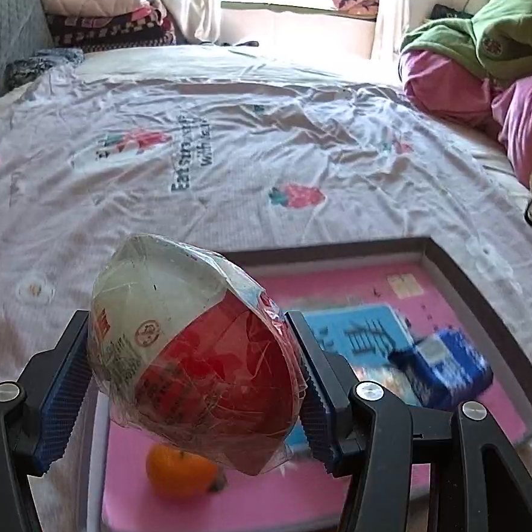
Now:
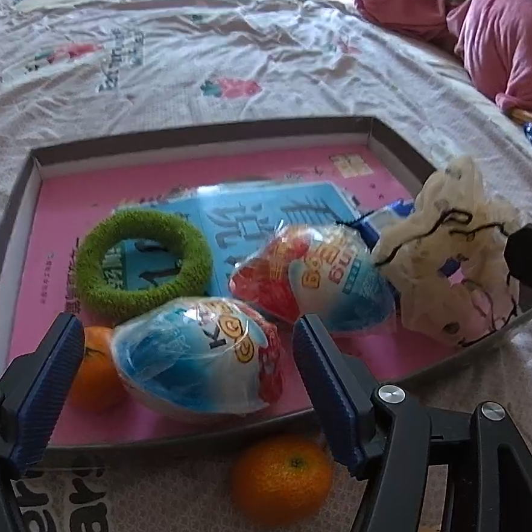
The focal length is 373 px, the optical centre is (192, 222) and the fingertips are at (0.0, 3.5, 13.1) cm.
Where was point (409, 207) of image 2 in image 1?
[456, 335]
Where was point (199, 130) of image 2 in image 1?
[274, 252]
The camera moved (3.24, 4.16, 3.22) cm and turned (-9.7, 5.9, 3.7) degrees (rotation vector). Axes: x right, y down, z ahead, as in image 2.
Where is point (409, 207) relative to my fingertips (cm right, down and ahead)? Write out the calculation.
Same point in image 1: (456, 335)
Lens distortion: too large to triangulate
Depth ≈ 20.8 cm
Right of the camera ≈ 13.8 cm
Down from the camera ≈ -0.9 cm
From the fingertips = (right, down, depth) - fingertips = (13.8, -0.9, 20.8) - (0.0, 3.5, 13.1) = (13.8, -4.4, 7.7) cm
Between the fingers? no
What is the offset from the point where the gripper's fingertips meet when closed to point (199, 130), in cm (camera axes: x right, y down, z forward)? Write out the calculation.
Same point in image 1: (274, 252)
Lens distortion: small
Corrected for the turn = (274, 252) rotated by (9.7, -5.9, -3.7) degrees = (234, 185)
Parallax in y = 185 - 130 = 55 px
Pixels from centre = 185 - 222 = -37 px
Depth = (focal length * move down - pixels from centre * move ahead) / parallax = (373 * 4.16 - (-37) * 3.22) / 55 = (1551.68 - (-119.14)) / 55 = 1670.82 / 55 = 30.4 cm
Right of the camera ≈ 0.7 cm
Down from the camera ≈ -7.6 cm
From the fingertips = (right, down, depth) - fingertips = (0.7, -7.6, 30.4) - (0.0, 3.5, 13.1) = (0.7, -11.1, 17.3) cm
Between the fingers? no
